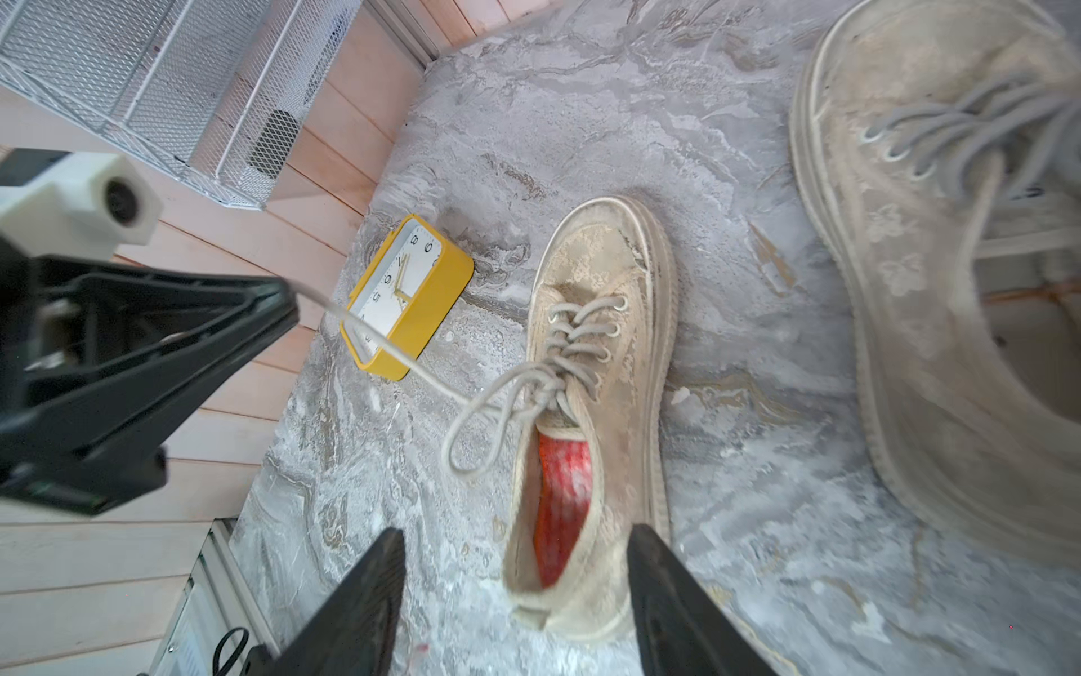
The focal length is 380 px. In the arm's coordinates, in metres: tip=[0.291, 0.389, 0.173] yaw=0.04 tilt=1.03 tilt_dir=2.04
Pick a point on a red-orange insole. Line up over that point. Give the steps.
Red-orange insole: pixel (564, 456)
Spot straight below the gripper: (681, 534)
Offset right in the image: about -0.041 m
Offset up in the image: about 0.036 m
Image right, in the arm's axes = (cos(yaw), sin(yaw)) = (cos(0.04), sin(0.04)) = (0.999, 0.040)
Image up, in the arm's axes = (-sin(yaw), cos(yaw)) = (-0.040, 0.999)
Move = offset right * image right + offset up * image up = -0.041 * (0.999, 0.040) + 0.036 * (-0.040, 0.999) = (-0.042, 0.034) m
Goal = tip + move = (0.291, 0.389) + (-0.042, 0.034) = (0.249, 0.423) m
Distance to move = sqrt((-0.042)^2 + 0.034^2) = 0.054 m
Lined up to begin with (within 0.02 m)? 0.054 >= 0.02, so no
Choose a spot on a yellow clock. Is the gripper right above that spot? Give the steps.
Yellow clock: pixel (414, 280)
Spot straight below the gripper: (681, 534)
Offset right in the image: about -0.215 m
Offset up in the image: about 0.213 m
Image right, in the arm's axes = (cos(yaw), sin(yaw)) = (cos(0.04), sin(0.04)) = (0.999, 0.040)
Image up, in the arm's axes = (-sin(yaw), cos(yaw)) = (-0.040, 0.999)
Move = offset right * image right + offset up * image up = -0.215 * (0.999, 0.040) + 0.213 * (-0.040, 0.999) = (-0.223, 0.204) m
Goal = tip + move = (0.291, 0.389) + (-0.223, 0.204) = (0.068, 0.593) m
Distance to move = sqrt((-0.223)^2 + 0.204^2) = 0.302 m
Lined up (within 0.02 m)? 0.302 >= 0.02, so no
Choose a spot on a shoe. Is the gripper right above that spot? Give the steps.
Shoe: pixel (936, 132)
Spot straight below the gripper: (681, 534)
Offset right in the image: about 0.141 m
Offset up in the image: about 0.146 m
Image right, in the arm's axes = (cos(yaw), sin(yaw)) = (cos(0.04), sin(0.04)) = (0.999, 0.040)
Image up, in the arm's axes = (-sin(yaw), cos(yaw)) = (-0.040, 0.999)
Move = offset right * image right + offset up * image up = 0.141 * (0.999, 0.040) + 0.146 * (-0.040, 0.999) = (0.135, 0.151) m
Goal = tip + move = (0.291, 0.389) + (0.135, 0.151) = (0.426, 0.540) m
Distance to move = sqrt(0.135^2 + 0.151^2) = 0.203 m
Lined up (within 0.02 m)? 0.203 >= 0.02, so no
